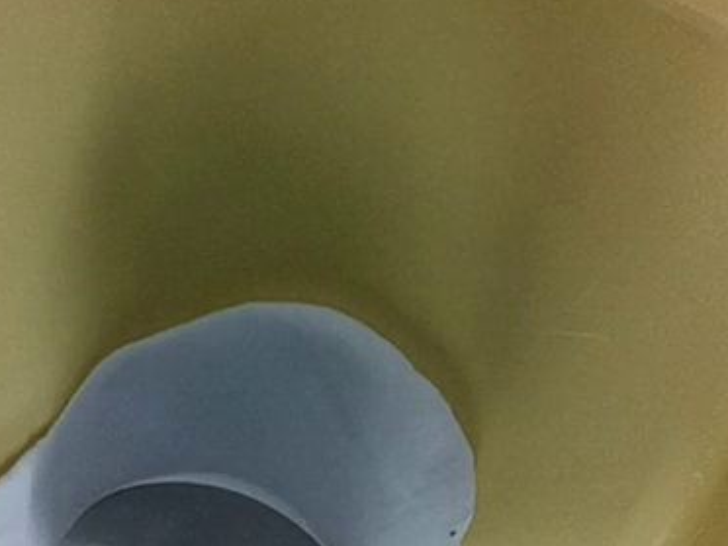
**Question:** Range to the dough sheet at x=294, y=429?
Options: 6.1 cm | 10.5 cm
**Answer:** 10.5 cm

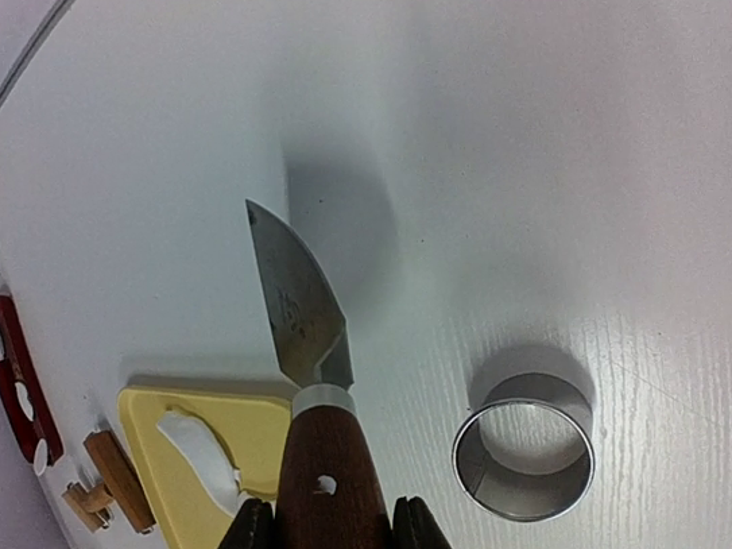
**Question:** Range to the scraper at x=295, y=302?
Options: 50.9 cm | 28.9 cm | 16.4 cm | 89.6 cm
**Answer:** 16.4 cm

